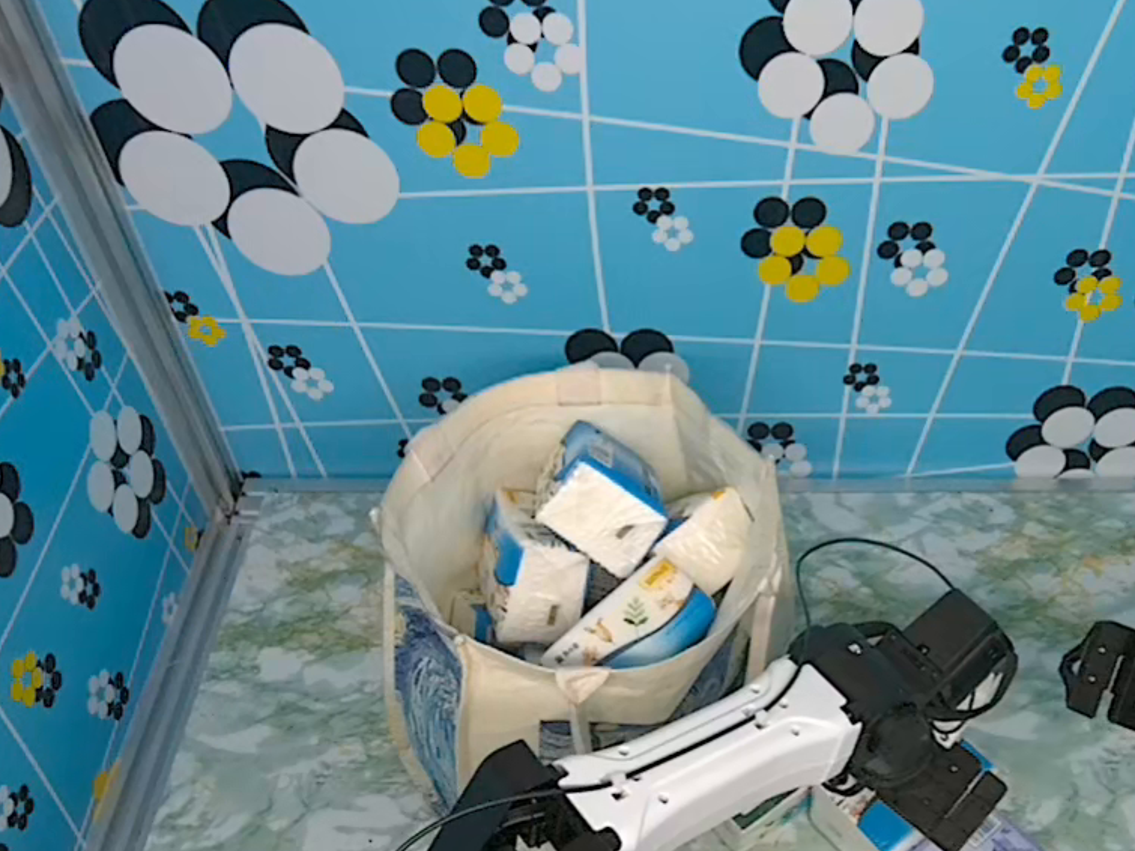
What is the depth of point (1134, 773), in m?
1.00
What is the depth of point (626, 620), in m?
0.83
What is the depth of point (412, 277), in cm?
107.0
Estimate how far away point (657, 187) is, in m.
1.00
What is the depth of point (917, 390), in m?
1.19
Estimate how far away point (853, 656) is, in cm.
66.3
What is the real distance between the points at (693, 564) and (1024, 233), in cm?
46.1
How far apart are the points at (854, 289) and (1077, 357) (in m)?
0.25
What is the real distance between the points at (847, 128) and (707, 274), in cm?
19.1
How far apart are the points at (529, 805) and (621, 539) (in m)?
0.34
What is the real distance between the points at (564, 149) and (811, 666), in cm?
57.2
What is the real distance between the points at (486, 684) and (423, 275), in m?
0.48
